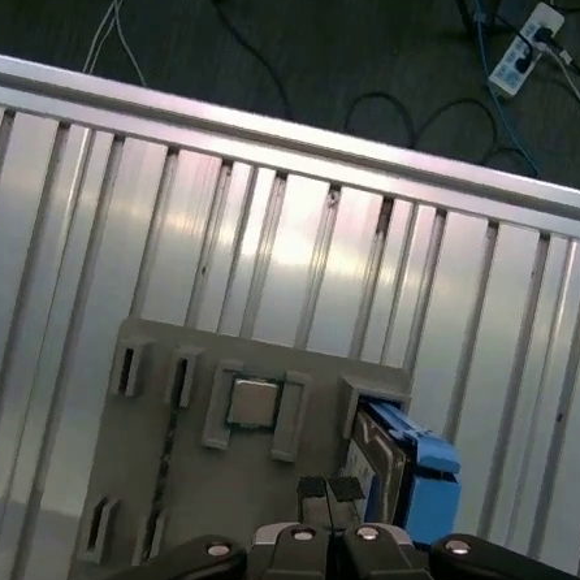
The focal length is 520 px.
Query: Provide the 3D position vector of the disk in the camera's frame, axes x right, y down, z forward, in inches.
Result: 1.7, 3.0, 9.9
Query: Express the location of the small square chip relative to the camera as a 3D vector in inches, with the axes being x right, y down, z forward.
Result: -1.0, 2.7, 13.9
